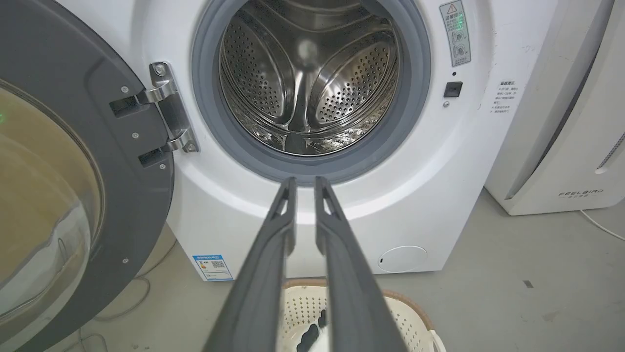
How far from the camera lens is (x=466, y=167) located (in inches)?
15.81

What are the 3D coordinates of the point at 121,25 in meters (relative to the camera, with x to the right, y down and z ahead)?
(-0.226, -0.176, 0.279)

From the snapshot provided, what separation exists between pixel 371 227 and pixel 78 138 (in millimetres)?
476

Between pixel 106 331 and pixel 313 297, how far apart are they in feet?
1.718

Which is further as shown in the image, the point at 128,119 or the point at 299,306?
the point at 299,306

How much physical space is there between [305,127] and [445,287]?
527mm

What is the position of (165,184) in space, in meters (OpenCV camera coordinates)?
(-0.213, 0.020, 0.354)

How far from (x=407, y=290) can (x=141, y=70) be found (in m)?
0.693

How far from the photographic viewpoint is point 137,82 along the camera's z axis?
29.6 cm

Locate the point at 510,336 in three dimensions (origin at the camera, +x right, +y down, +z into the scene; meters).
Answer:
(0.432, 0.353, 0.480)

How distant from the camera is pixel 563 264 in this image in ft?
1.942

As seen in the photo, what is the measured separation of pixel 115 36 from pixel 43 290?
29.4cm

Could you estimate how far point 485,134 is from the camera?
364mm

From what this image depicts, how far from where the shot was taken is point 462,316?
0.525m

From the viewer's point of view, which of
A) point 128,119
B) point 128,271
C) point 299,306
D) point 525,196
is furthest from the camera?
point 525,196

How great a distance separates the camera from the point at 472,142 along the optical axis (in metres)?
0.372

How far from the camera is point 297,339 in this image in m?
0.513

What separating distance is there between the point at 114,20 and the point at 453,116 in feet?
1.567

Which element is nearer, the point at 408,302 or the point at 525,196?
the point at 408,302

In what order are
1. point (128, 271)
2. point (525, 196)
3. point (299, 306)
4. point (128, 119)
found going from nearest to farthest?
point (128, 119) < point (128, 271) < point (299, 306) < point (525, 196)

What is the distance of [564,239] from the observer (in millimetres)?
650

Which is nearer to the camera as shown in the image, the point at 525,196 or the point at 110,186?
the point at 110,186

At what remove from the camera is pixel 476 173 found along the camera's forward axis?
40.8 cm
